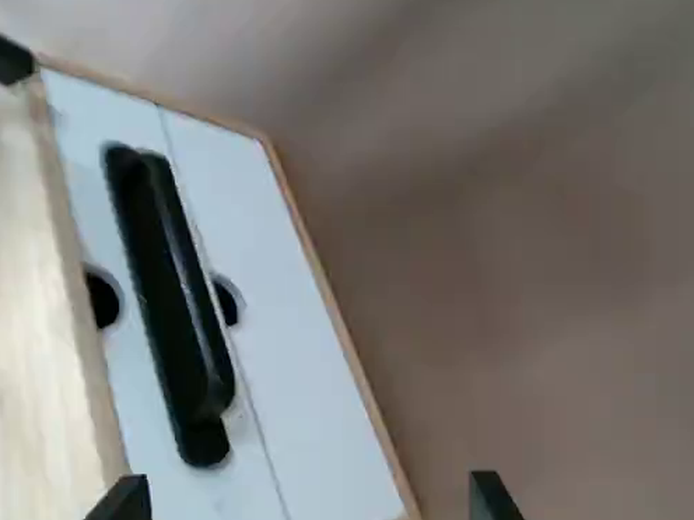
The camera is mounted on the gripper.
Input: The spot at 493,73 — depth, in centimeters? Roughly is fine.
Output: Roughly 36 cm.
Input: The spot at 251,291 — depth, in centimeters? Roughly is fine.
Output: Roughly 36 cm.
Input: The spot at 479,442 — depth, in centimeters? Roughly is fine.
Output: Roughly 34 cm.
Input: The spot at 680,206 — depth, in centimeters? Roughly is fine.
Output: Roughly 28 cm.
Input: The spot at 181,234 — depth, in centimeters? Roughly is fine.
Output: Roughly 30 cm.
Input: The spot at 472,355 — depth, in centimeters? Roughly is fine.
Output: Roughly 35 cm.
